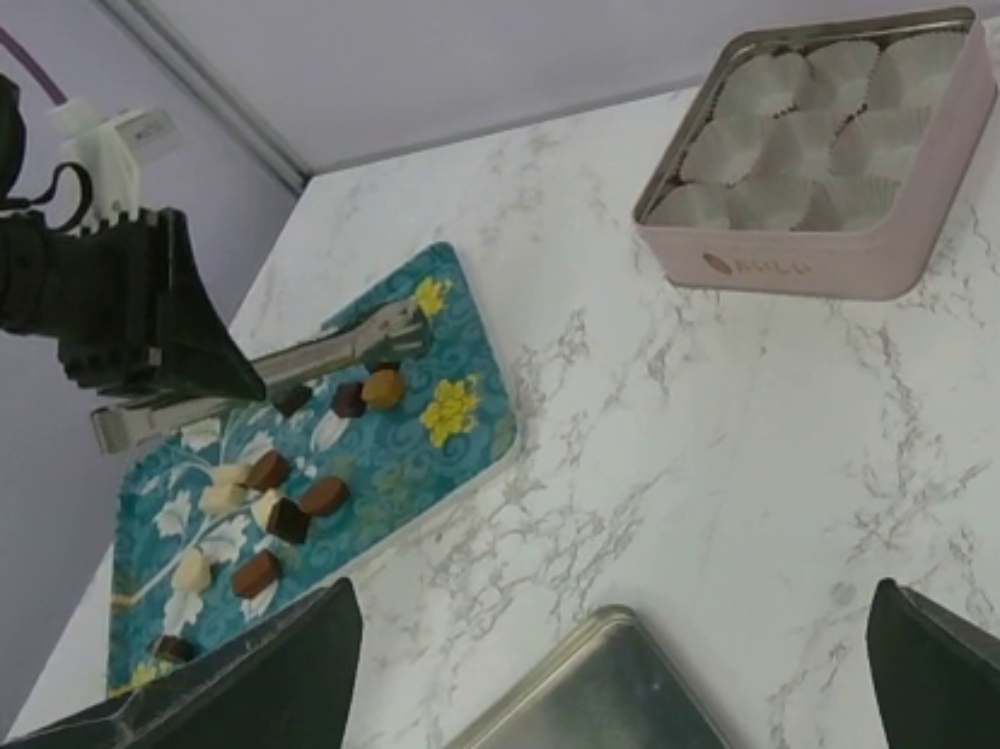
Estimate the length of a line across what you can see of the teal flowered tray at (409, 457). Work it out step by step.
Actual size ≈ 37.8 cm
Edge pixels: (112, 613), (487, 336)
Size in the image = √((487 − 112)² + (613 − 336)²) = 466 px
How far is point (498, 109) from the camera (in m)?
0.881
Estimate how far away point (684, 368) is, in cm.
60.1
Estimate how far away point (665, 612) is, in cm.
51.6
